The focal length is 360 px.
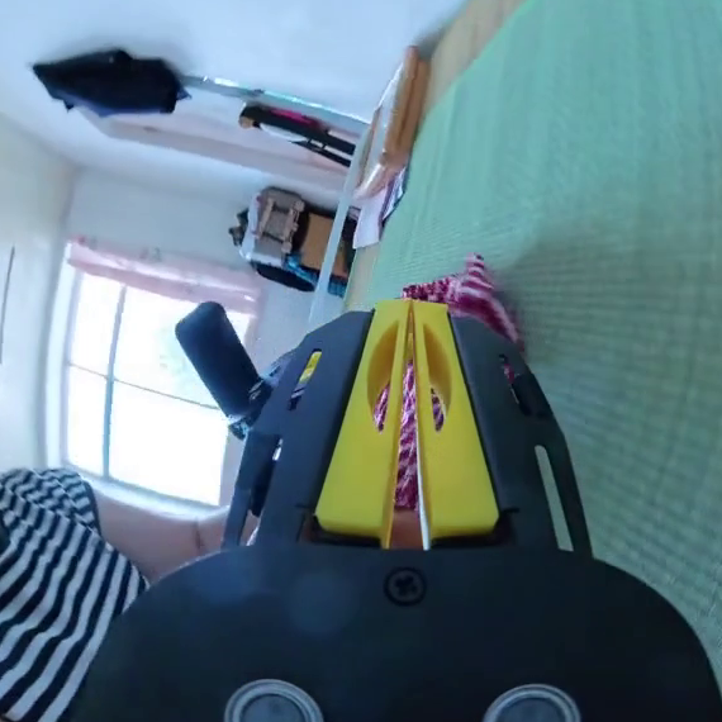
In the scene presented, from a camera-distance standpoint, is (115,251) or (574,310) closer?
(574,310)

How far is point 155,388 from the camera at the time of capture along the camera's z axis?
4.041 meters

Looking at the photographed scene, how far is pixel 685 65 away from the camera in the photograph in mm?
112

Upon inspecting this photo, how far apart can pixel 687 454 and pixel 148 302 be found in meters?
4.567

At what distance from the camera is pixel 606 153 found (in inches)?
7.65

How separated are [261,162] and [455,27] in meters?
2.201

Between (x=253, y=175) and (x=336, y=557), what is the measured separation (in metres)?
3.141

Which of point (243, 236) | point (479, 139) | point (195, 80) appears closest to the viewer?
point (479, 139)

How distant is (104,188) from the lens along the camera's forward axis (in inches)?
129.20

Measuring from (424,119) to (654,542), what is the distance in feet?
3.019

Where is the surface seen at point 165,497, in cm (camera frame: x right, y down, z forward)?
(-267.0, 187.5, 435.6)

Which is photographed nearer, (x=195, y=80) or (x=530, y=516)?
(x=530, y=516)

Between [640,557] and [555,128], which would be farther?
[555,128]

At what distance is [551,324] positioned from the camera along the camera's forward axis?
0.245 metres

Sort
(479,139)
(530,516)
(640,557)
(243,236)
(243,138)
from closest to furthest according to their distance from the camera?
(530,516)
(640,557)
(479,139)
(243,138)
(243,236)

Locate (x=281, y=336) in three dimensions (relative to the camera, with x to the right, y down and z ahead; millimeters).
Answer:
(-879, -259, 3903)

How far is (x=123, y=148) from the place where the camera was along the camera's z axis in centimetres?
248.8

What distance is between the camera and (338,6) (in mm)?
723

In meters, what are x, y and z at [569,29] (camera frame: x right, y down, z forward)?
(0.209, -0.343, 0.222)

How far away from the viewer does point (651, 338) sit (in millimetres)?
156

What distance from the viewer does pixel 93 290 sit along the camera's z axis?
3.694 metres

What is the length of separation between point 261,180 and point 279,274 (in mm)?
1008

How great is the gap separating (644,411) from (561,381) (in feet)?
0.239
